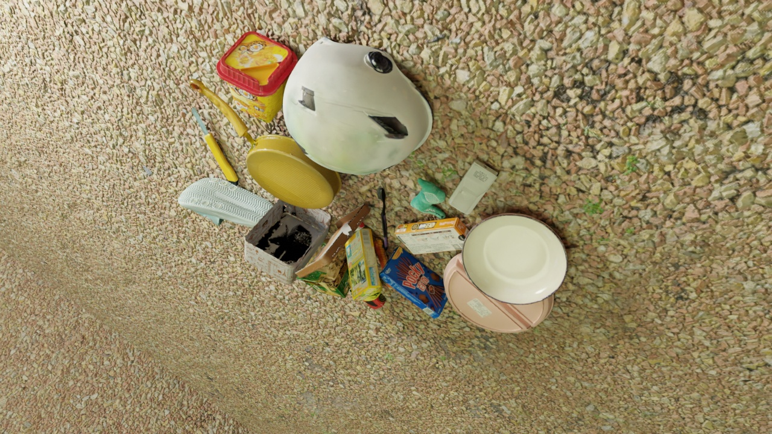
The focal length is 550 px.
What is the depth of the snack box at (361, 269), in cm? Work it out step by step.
Edge pixels: (358, 228), (367, 301)
Actual size ≈ 16.2 cm
Size in the image = √((367 - 358)² + (301 - 228)²) = 74 px
Distance = focal length × actual size / size in the image = 550 × 16.2 / 74 = 120.4 cm
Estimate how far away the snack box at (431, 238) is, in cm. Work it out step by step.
Edge pixels: (399, 239), (468, 230)
Actual size ≈ 14.1 cm
Size in the image = √((468 - 399)² + (239 - 230)²) = 70 px
Distance = focal length × actual size / size in the image = 550 × 14.1 / 70 = 110.8 cm
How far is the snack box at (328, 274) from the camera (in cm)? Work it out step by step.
Edge pixels: (342, 246), (342, 297)
Actual size ≈ 12.2 cm
Size in the image = 297 - 246 = 51 px
Distance = focal length × actual size / size in the image = 550 × 12.2 / 51 = 131.6 cm
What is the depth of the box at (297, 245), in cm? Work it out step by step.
Edge pixels: (278, 280), (366, 204)
Actual size ≈ 25.3 cm
Size in the image = √((366 - 278)² + (280 - 204)²) = 116 px
Distance = focal length × actual size / size in the image = 550 × 25.3 / 116 = 120.0 cm
